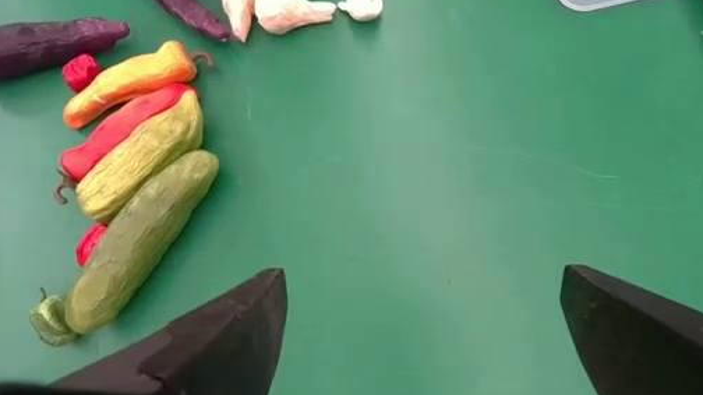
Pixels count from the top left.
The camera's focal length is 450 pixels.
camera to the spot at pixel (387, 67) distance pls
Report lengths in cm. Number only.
41.4
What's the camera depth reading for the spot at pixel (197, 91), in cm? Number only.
42.1
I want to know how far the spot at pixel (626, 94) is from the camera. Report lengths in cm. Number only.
38.3
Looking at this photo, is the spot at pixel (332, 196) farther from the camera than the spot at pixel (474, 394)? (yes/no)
Yes.
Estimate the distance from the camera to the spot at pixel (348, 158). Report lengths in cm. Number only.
39.1
